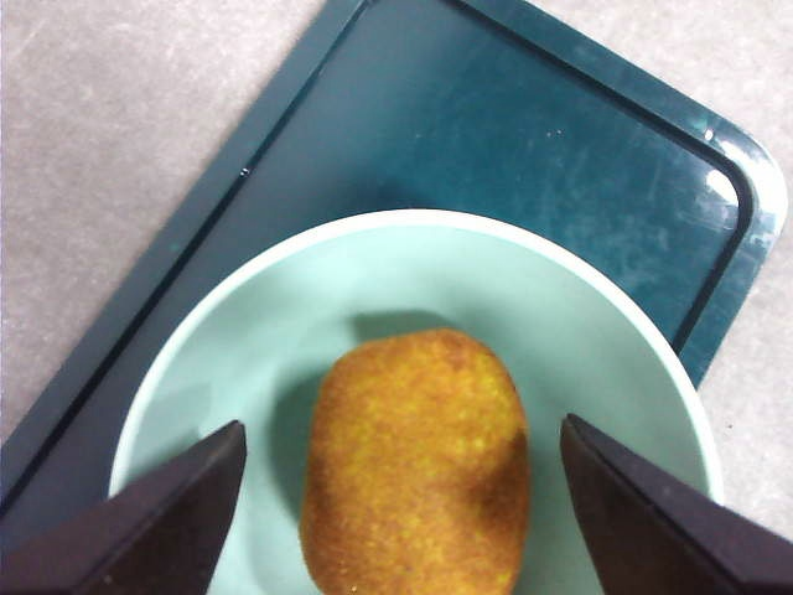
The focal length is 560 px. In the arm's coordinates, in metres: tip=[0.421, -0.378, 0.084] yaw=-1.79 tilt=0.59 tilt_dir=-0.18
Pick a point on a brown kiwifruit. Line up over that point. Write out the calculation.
Brown kiwifruit: pixel (416, 464)
Going straight down, the gripper lands at: (410, 433)
Gap right in the image ≈ 0.002 m
Gap up in the image ≈ -0.007 m
Image right, in the arm's axes = (cos(yaw), sin(yaw)) = (cos(-1.79), sin(-1.79)) = (-0.217, -0.976)
Image up, in the arm's axes = (-sin(yaw), cos(yaw)) = (0.976, -0.217)
Move = gap right × image right + gap up × image up = 0.002 × (-0.217, -0.976) + (-0.007) × (0.976, -0.217) = (-0.007, 0.000) m
Goal = tip + move = (0.421, -0.378) + (-0.007, 0.000) = (0.414, -0.378) m
Length of the move = √((-0.007)² + 0.000²) = 0.007 m
Already lined up (within 0.02 m)? 0.007 < 0.02, so yes
